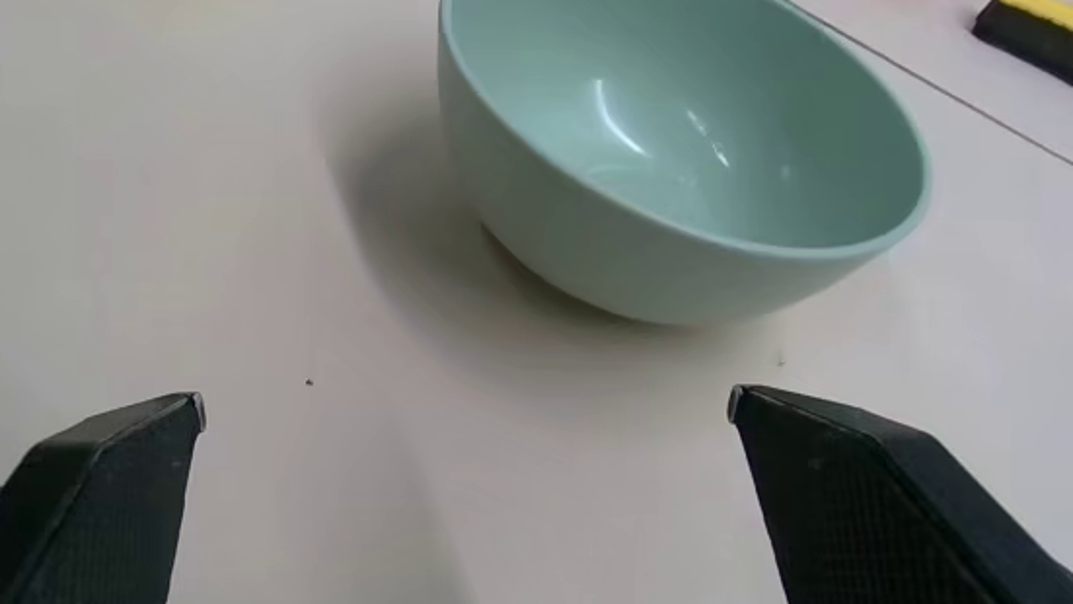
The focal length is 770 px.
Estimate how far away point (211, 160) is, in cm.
22.7
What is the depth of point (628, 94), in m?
0.258
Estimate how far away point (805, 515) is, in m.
0.084
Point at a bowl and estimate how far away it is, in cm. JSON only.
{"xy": [678, 121], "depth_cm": 25.7}
